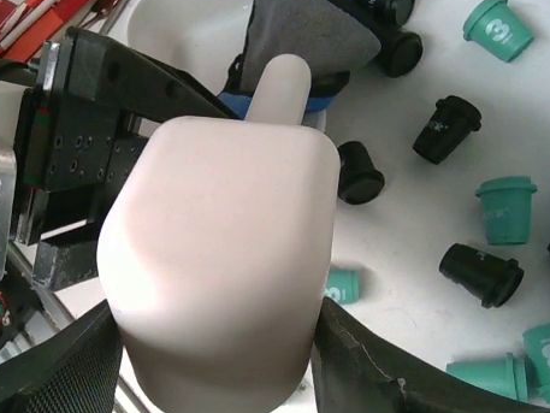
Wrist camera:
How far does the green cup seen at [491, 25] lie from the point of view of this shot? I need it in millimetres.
346 mm
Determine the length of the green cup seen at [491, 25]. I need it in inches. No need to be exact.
2 in
